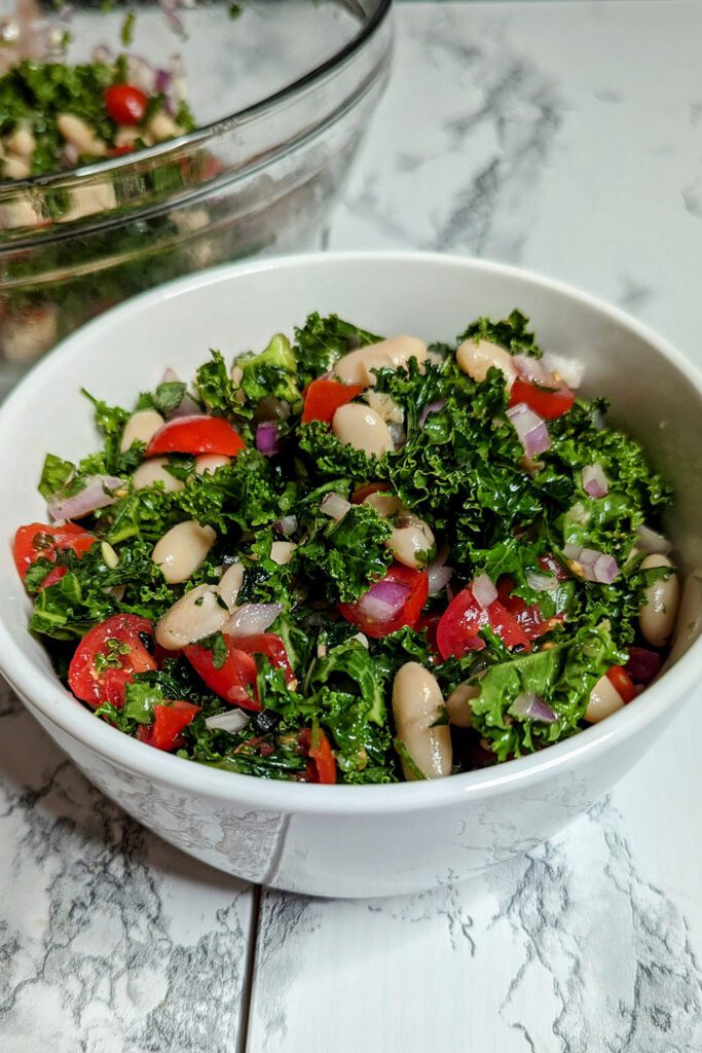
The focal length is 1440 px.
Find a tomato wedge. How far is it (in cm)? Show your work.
Pixel: (195, 437)
Endpoints: (151, 439), (239, 436)
Apparent span = √((239 − 151)² + (439 − 436)²) = 88 px
Real span ≈ 1.6 cm
Depth = focal length × real span / apparent span = 1440 × 1.6 / 88 = 26.2 cm
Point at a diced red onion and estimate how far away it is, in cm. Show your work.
Pixel: (86, 498)
Endpoints: (50, 515), (123, 480)
Apparent span = √((123 − 50)² + (515 − 480)²) = 81 px
Real span ≈ 1.5 cm
Depth = focal length × real span / apparent span = 1440 × 1.5 / 81 = 26.7 cm
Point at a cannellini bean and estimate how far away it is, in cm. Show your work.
Pixel: (420, 721)
Endpoints: (407, 662), (434, 778)
Apparent span = √((434 − 407)² + (778 − 662)²) = 119 px
Real span ≈ 1.9 cm
Depth = focal length × real span / apparent span = 1440 × 1.9 / 119 = 23.0 cm
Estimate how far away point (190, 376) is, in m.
0.29
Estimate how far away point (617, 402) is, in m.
0.28
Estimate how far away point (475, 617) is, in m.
0.24
